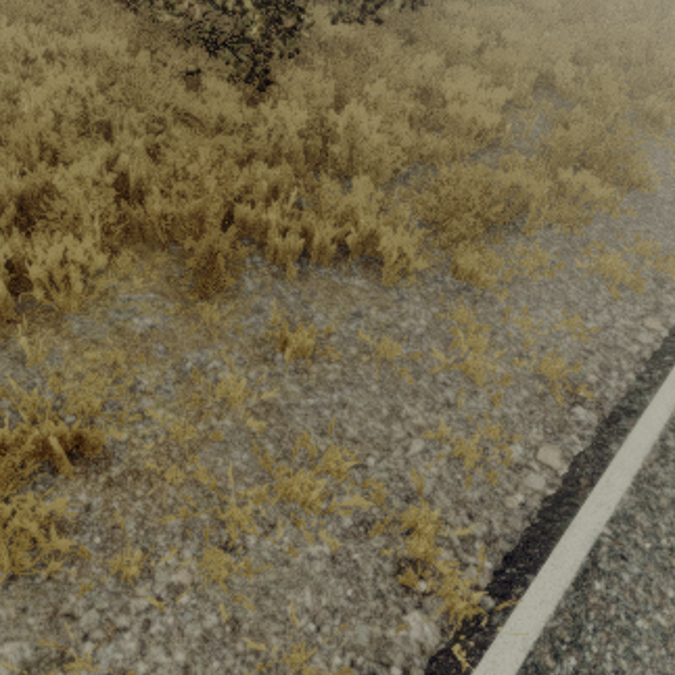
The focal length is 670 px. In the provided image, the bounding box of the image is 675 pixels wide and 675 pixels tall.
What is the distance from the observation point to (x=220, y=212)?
5506 millimetres

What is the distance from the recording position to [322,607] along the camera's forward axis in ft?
12.4

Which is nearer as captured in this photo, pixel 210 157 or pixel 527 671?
pixel 527 671

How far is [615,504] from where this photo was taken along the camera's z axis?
4695mm

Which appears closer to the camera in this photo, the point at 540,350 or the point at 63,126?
the point at 63,126

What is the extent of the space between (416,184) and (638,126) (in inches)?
194

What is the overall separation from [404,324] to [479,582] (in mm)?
2095

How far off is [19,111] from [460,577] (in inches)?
206

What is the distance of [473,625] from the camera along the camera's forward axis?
3896mm

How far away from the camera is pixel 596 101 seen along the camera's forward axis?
9.33 m

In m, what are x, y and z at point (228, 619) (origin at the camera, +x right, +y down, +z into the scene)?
(-0.56, 1.41, 3.50)

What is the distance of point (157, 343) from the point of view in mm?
4621

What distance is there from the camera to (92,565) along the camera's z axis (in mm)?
3533

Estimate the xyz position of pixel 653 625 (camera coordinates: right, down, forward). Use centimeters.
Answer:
(180, 163, 412)

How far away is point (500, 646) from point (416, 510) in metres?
0.82

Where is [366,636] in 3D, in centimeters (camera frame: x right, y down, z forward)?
(14, 158, 374)

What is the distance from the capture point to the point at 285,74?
7789 mm

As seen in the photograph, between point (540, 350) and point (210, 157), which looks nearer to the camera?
point (210, 157)

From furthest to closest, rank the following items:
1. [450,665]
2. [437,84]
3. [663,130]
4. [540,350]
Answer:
[663,130]
[437,84]
[540,350]
[450,665]

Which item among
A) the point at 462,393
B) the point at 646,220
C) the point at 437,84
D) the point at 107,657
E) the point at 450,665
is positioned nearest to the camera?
the point at 107,657

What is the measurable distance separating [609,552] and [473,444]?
3.46 feet

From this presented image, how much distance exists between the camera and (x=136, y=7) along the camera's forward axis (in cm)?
715

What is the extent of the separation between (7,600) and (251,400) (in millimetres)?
1835
